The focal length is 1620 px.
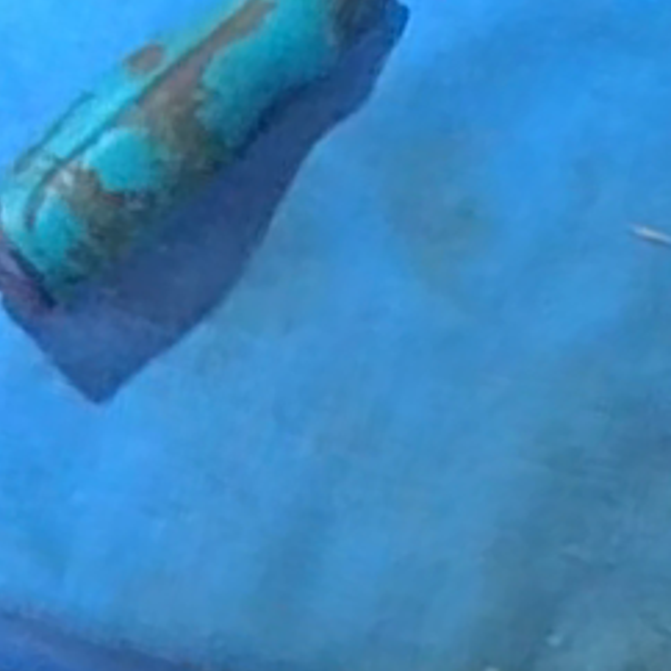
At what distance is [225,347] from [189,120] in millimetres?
48

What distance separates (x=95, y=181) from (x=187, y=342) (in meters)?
0.040

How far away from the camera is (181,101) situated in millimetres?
319

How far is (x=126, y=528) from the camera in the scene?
0.323m

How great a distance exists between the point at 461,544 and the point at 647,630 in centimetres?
3.9

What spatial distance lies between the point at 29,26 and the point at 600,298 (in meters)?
0.140

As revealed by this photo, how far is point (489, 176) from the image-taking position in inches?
13.65

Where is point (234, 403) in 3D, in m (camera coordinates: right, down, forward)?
(-0.021, 0.014, 0.332)

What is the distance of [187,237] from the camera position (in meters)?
0.339

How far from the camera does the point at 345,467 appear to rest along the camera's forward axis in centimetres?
32.8

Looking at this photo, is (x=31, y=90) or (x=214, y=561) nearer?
(x=214, y=561)

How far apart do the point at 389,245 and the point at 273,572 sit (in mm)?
73

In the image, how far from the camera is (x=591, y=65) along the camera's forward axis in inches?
13.97

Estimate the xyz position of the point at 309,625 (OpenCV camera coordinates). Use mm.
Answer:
(-5, 57, 317)

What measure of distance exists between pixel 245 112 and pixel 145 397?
0.062m

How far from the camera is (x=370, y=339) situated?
33.6 centimetres

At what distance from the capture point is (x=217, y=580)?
32.0 centimetres

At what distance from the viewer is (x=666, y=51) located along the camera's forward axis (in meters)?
0.356

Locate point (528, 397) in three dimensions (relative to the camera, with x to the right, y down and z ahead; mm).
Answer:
(39, 13, 329)
